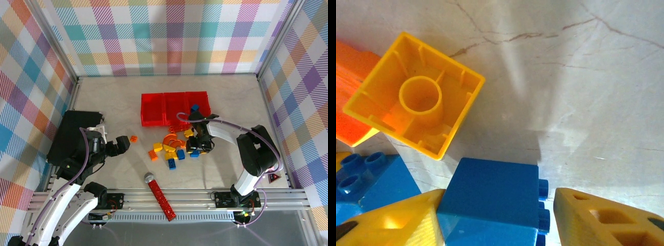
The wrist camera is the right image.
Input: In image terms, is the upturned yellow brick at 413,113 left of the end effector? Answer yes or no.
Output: yes
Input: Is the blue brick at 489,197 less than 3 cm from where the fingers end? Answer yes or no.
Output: yes
